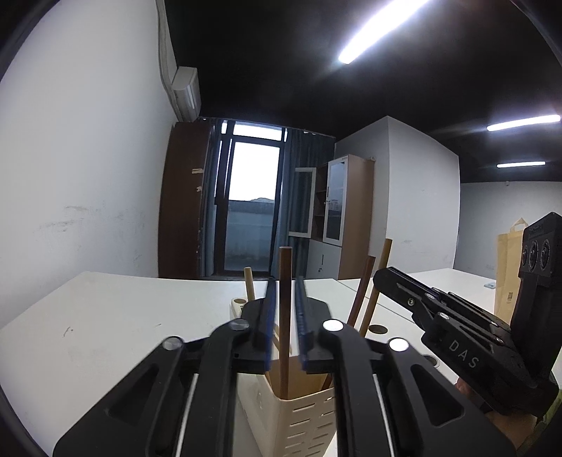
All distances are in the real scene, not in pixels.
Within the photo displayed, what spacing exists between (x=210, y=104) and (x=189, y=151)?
1.099 metres

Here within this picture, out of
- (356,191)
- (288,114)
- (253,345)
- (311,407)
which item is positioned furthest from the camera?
(288,114)

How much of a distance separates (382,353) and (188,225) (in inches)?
87.74

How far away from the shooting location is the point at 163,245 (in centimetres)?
198.6

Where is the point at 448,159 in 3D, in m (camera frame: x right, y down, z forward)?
(2.465, -1.108, 2.405)

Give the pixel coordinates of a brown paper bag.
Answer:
[507,268]

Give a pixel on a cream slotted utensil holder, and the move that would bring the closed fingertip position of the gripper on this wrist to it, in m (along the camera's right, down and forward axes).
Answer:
[302,415], offset (0.015, 0.115, -0.001)

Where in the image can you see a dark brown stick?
(285, 317)

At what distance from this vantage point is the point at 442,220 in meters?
2.425

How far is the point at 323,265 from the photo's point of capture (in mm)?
2685

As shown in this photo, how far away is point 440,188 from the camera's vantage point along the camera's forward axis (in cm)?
237.8

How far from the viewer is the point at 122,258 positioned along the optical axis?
1.111 m

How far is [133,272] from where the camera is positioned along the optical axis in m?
1.299

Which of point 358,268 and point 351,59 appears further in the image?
point 358,268

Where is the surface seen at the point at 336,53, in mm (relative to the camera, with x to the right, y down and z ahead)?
(484, -1664, 1441)

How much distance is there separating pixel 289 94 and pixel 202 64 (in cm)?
114.7

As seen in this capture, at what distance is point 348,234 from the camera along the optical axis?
2.367 m

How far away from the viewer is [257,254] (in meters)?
3.410

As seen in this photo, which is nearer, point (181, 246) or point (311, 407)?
point (311, 407)

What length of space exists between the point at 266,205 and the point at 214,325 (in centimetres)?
296.1
